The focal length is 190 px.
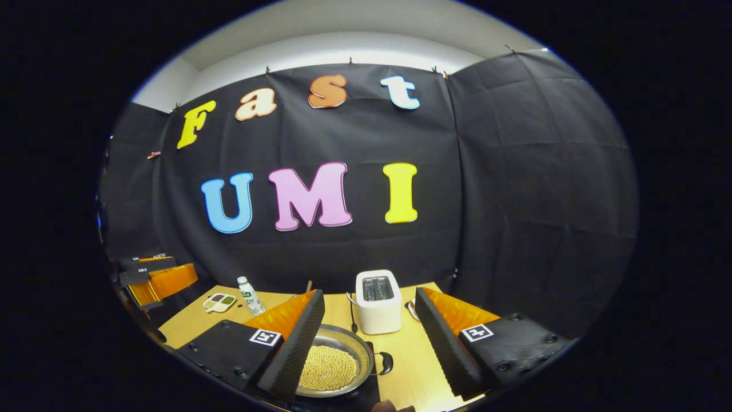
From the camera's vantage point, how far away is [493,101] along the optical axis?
2.115 feet

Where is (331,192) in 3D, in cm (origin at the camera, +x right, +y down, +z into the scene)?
(-16.7, -9.7, 85.2)

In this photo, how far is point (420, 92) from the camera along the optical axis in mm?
895

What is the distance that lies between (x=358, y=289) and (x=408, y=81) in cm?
130.2

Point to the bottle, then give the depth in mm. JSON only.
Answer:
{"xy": [250, 296], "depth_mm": 504}

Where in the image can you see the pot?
(335, 361)

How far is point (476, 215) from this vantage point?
0.85 meters

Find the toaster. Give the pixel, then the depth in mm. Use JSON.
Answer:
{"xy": [378, 300], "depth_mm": 435}

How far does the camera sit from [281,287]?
2.749 ft

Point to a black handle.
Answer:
(386, 362)

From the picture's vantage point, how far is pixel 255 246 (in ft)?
2.63

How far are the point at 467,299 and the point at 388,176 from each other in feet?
3.04

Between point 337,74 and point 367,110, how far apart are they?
36.7 centimetres

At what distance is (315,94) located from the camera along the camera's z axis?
80.0 cm

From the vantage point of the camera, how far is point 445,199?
926 mm

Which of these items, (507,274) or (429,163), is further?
(429,163)

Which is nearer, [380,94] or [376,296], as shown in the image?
[376,296]

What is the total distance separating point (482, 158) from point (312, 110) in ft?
3.07

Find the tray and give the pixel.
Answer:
[218, 301]

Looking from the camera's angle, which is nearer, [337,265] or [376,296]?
[376,296]

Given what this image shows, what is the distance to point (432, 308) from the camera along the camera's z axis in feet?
0.33

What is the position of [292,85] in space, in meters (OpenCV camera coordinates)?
(-0.419, -0.799, 0.744)
